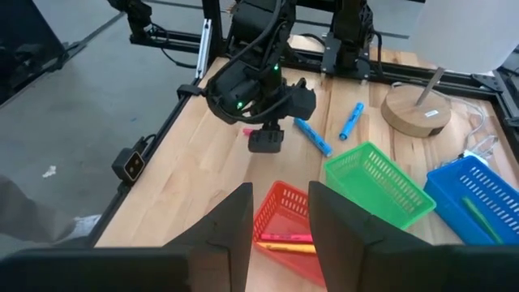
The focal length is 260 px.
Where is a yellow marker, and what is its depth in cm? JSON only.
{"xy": [306, 248], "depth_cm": 40.4}
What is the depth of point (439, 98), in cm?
60.3
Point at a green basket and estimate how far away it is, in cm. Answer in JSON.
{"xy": [366, 178], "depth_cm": 50.3}
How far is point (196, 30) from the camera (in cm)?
248.9
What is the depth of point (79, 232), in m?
1.194
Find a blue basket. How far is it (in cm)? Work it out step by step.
Position in the image: (465, 178)
Edges: (452, 229), (502, 179)
Span in pixels = √((502 - 452)² + (229 - 179)²) = 71 px
Actual span ≈ 12.1 cm
Distance from the camera = focal length · actual span / span in pixels = 260 · 12.1 / 71 = 44.3 cm
